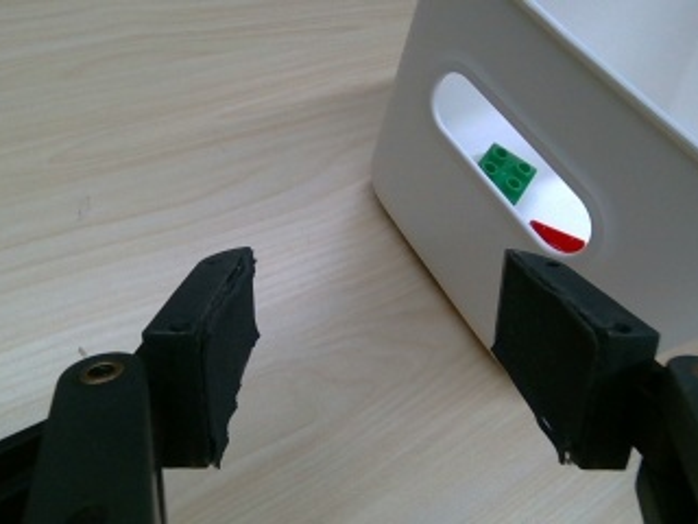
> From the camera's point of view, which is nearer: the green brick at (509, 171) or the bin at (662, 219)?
the bin
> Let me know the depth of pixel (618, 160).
0.138m
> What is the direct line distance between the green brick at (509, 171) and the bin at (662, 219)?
0.164m
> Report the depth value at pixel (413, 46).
0.199m
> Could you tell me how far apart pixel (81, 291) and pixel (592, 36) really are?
0.344m
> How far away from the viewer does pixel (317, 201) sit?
0.276m
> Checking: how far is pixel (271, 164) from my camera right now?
0.284m
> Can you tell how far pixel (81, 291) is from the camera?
0.221m
